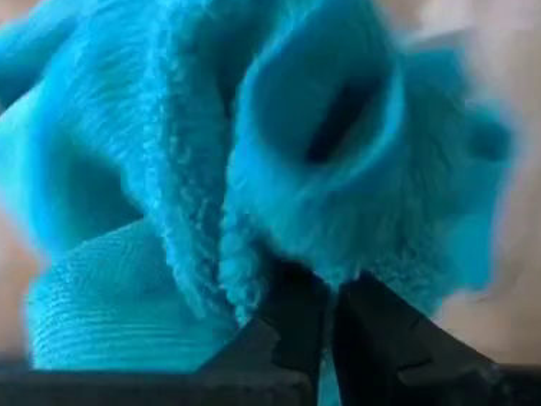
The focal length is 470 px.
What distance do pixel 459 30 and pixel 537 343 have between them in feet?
0.60

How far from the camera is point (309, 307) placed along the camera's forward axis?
0.255ft

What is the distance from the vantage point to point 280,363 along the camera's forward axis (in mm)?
61

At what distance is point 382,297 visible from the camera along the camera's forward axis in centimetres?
8.2

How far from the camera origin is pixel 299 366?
60 mm

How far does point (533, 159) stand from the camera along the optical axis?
0.724 ft

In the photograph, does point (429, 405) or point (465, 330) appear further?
point (465, 330)

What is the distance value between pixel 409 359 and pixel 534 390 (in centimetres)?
2.7

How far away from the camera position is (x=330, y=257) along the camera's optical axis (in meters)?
0.09

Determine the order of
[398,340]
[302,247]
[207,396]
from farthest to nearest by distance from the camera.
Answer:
[302,247], [398,340], [207,396]

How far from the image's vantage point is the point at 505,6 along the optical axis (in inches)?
7.71

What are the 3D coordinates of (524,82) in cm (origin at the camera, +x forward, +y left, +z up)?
(20.7, -11.6, 5.5)

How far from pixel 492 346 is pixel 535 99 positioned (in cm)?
14.0

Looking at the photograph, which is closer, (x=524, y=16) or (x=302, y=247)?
(x=302, y=247)

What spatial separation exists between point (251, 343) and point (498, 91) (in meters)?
0.19

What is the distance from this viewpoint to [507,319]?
25.4 cm

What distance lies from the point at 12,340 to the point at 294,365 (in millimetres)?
279

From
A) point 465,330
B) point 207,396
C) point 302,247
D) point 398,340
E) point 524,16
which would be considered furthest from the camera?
point 465,330

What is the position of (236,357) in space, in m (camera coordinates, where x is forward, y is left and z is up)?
(0.062, 0.005, -0.021)

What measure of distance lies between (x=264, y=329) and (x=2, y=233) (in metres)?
0.23

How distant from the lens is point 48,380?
0.04 meters

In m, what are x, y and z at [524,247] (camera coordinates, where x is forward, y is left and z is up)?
(0.238, -0.133, -0.023)
